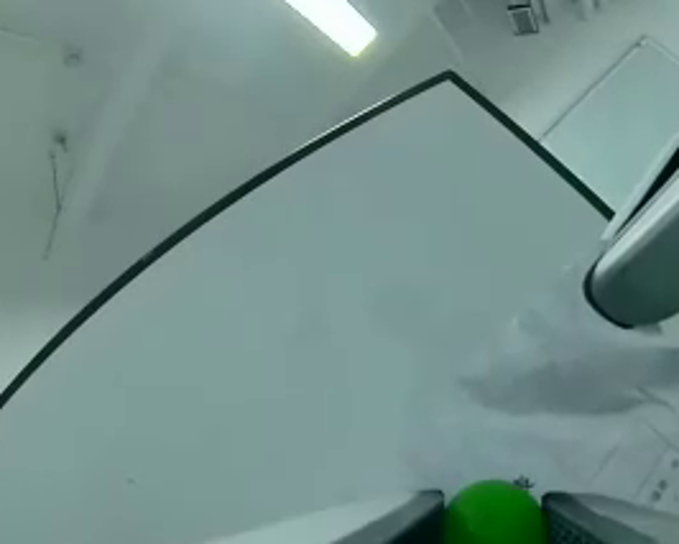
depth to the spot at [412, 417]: 43 centimeters
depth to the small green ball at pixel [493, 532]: 9 centimeters
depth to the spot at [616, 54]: 227 centimeters
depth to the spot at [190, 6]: 206 centimeters
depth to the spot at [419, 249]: 52 centimeters
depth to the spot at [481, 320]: 46 centimeters
